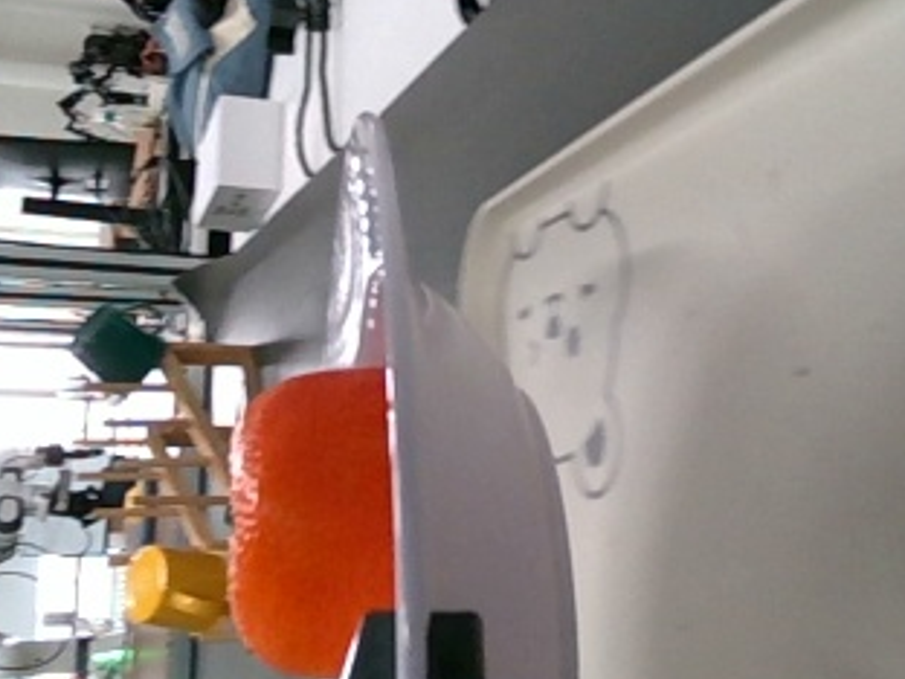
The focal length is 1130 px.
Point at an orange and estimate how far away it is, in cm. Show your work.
Position in the image: (308, 459)
Opposite edges: (311, 372), (311, 677)
Apparent size = 677 - 372 = 305 px
Physical size ≈ 5.8 cm
Distance from the camera = focal length × physical size / apparent size = 1130 × 5.8 / 305 = 21.5 cm
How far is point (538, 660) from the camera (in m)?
0.169
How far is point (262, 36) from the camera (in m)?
1.149
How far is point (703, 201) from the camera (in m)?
0.300
